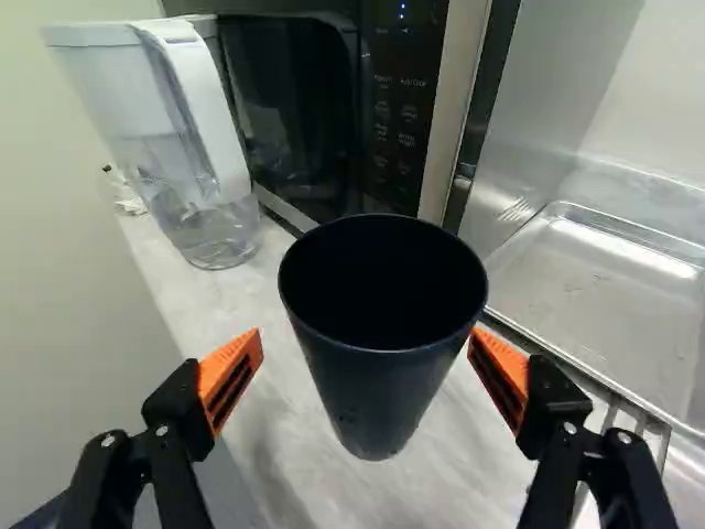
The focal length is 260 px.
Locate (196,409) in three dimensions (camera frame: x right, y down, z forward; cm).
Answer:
(-7.3, 5.8, 11.4)

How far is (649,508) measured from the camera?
0.246ft

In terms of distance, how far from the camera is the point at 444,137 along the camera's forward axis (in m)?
0.159

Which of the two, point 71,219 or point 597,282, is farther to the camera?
point 71,219

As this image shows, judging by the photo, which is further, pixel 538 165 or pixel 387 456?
pixel 538 165

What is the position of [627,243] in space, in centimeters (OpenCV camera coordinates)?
(40.6, -5.1, 39.5)

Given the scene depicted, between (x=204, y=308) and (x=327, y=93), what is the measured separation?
0.895 ft

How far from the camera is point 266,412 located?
9.18 inches

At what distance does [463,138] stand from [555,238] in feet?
1.142

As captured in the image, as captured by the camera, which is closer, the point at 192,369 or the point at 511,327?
the point at 192,369

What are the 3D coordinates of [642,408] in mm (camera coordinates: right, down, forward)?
(225, 107, 204)

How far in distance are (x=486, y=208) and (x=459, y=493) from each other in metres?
0.227

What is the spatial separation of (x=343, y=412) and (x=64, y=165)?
2.320 ft

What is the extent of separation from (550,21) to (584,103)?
8.38 inches

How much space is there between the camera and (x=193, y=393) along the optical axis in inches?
4.58

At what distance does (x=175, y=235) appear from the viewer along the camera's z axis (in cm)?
32.3

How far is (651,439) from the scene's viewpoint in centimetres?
20.6

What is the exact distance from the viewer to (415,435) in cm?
21.6

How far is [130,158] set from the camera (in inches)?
9.92

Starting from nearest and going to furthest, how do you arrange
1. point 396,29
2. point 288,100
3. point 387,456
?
point 396,29
point 387,456
point 288,100

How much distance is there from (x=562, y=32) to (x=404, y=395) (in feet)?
0.819

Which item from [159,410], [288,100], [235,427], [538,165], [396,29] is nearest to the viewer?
[159,410]

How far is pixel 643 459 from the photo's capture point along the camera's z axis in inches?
3.55
